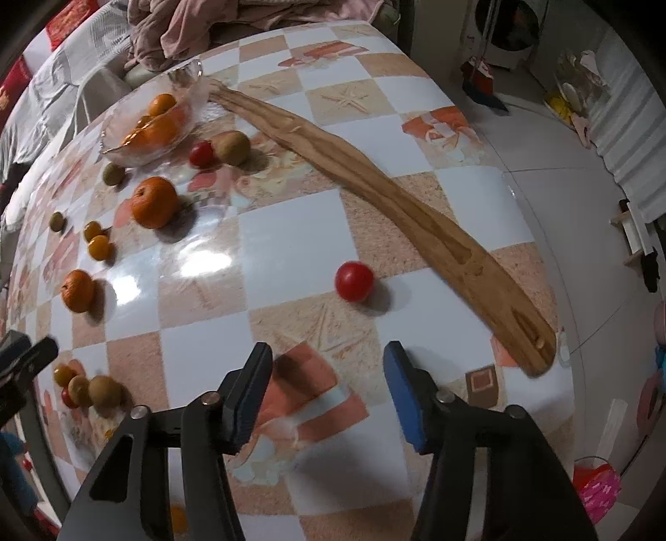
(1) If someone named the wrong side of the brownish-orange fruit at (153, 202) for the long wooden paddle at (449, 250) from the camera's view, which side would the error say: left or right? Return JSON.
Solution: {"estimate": "left"}
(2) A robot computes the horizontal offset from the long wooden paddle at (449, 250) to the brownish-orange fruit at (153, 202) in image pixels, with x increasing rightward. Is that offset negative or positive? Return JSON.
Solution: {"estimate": "negative"}
